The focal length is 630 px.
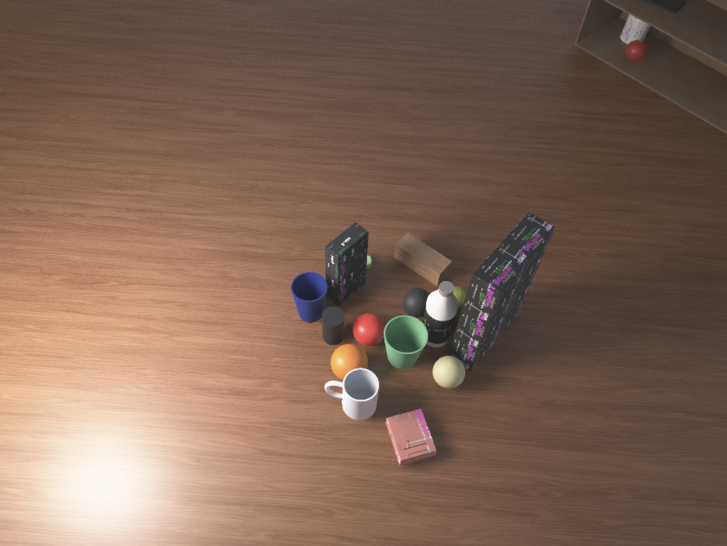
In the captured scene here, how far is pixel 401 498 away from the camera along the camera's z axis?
1.17m

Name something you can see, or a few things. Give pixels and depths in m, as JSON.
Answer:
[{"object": "block", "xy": [422, 259], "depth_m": 1.444}, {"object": "mug", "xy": [357, 389], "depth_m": 1.298}, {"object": "box", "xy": [499, 289], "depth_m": 1.092}]

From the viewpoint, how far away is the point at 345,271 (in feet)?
4.40

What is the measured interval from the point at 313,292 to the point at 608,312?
0.68 m

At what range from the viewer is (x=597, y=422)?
1.28 m

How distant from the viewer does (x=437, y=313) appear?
1.26 meters

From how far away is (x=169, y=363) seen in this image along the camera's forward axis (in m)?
1.32

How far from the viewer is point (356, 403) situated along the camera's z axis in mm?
1199

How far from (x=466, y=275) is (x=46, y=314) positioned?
95.4 centimetres

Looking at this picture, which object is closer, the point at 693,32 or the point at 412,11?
the point at 693,32

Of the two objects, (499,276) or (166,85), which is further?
(166,85)

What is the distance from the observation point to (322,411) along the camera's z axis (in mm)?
1270

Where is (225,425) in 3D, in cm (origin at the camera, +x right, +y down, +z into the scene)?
(-27.4, 30.3, 124.6)

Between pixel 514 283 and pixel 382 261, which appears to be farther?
pixel 382 261

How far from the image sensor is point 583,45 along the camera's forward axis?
2036mm

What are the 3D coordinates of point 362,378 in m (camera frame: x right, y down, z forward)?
(-0.003, 0.211, 1.259)

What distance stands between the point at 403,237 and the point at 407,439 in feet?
1.59

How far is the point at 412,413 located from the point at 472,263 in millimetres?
431
